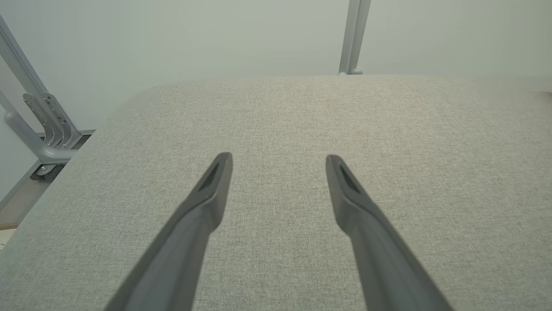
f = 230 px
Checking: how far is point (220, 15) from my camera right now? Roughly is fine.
About 597 millimeters

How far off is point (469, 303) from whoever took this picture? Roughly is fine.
About 178 millimeters

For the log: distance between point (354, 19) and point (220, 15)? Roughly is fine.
About 371 millimeters

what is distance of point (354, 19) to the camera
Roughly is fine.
About 641 millimeters

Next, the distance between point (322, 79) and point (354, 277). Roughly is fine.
About 340 millimeters

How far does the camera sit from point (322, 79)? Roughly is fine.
About 431 millimeters

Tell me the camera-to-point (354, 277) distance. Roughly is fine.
About 190 millimeters

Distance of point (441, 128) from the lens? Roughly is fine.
About 309 millimeters

